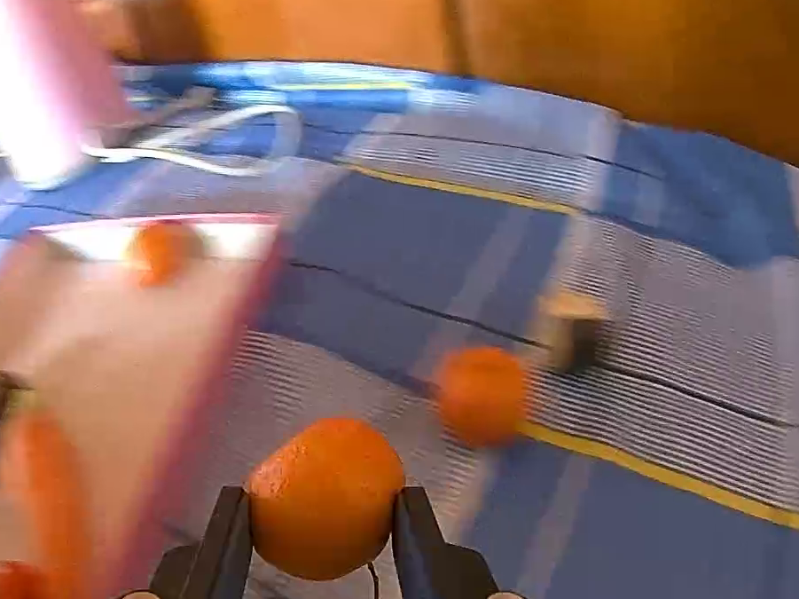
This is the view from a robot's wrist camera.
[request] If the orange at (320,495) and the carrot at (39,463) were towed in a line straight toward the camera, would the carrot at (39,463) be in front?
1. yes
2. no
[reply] 2.
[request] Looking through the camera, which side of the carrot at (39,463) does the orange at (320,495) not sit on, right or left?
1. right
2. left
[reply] 2.
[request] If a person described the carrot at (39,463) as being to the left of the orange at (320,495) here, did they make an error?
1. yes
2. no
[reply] 2.
